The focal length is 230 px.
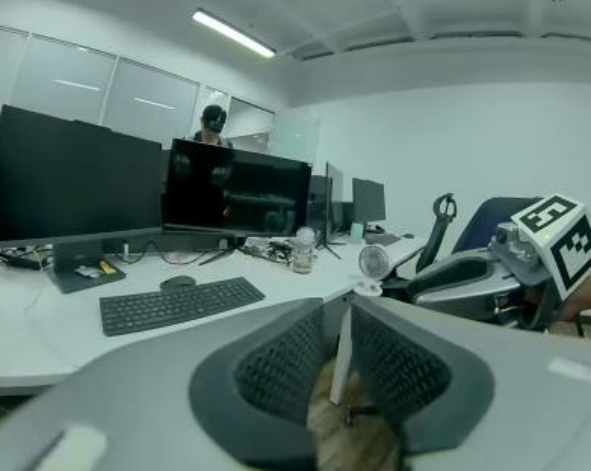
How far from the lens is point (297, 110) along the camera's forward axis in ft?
12.502

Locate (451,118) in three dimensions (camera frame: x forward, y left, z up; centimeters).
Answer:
(209.7, -187.3, 137.9)

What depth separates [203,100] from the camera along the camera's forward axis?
3.003m

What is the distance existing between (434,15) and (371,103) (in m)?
1.579

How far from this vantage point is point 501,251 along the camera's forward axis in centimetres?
19.0

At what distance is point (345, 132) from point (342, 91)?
763 mm

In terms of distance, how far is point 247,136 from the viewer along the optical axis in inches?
145.51

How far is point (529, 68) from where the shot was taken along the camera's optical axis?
4.313 feet

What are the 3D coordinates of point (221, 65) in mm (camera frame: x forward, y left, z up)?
(2954, 1288, 2577)

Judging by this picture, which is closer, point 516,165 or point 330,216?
point 330,216

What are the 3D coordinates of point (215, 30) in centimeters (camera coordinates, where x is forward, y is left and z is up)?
(265.8, 142.5, 306.5)

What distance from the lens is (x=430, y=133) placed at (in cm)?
230.8

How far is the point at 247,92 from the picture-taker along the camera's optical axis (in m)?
3.386

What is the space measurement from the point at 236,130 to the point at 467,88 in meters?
3.531

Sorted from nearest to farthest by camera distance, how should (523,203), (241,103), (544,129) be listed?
1. (523,203)
2. (544,129)
3. (241,103)

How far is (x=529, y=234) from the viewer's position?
0.147m

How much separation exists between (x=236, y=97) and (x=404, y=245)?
3.425 metres

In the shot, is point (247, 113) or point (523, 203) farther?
point (247, 113)

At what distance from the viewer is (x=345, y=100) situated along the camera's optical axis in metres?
3.115

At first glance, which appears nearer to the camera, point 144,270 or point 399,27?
point 144,270

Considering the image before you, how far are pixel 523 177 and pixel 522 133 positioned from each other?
517 mm

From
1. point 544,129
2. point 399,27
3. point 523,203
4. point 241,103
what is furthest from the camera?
point 241,103

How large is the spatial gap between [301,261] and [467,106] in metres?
2.773
